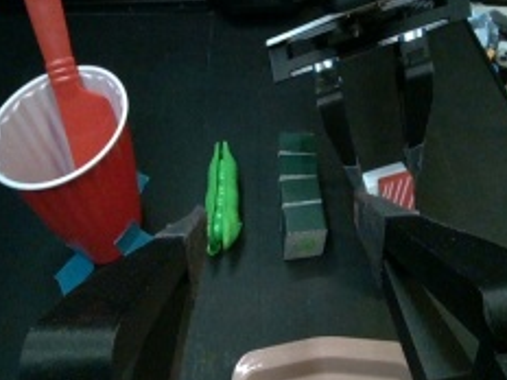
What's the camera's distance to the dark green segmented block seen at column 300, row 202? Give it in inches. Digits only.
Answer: 12.3
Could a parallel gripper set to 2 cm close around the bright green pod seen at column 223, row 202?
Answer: No.
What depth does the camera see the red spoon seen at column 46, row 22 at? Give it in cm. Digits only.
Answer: 26.5
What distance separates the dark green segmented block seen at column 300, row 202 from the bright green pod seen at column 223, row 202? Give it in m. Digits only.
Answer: 0.071
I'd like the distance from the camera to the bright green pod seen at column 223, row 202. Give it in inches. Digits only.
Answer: 12.6
